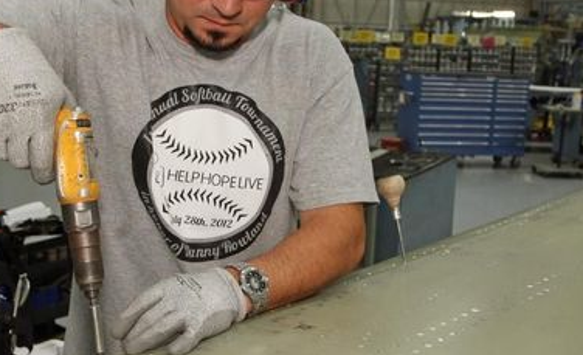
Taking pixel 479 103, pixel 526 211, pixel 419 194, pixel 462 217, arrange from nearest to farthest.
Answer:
pixel 526 211 → pixel 419 194 → pixel 462 217 → pixel 479 103

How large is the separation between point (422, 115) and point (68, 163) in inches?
343

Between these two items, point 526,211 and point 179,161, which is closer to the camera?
point 179,161

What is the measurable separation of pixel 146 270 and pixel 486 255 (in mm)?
879

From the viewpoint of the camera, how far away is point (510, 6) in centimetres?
3219

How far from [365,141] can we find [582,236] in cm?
89

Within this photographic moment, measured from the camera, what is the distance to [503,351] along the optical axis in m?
1.28

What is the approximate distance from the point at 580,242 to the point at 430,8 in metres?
29.4

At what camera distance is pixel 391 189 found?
1864 mm

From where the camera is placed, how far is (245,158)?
1.44 m

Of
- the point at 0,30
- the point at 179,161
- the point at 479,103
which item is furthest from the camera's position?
the point at 479,103

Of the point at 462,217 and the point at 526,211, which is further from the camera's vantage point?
the point at 462,217

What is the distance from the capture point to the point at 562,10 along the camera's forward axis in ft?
64.6

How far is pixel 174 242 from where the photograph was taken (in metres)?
1.43

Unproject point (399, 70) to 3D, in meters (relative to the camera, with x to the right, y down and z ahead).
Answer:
(1.87, -1.87, 12.68)

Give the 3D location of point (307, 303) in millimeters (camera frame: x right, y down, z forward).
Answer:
(30, 241, 1422)

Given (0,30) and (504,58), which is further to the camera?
(504,58)

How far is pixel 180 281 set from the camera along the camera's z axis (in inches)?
46.8

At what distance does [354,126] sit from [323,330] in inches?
17.1

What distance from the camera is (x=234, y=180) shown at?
1.43m

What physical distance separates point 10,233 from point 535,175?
762cm

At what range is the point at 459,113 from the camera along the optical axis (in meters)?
9.63

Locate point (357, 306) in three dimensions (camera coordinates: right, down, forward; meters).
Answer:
(0.13, 0.25, 1.43)
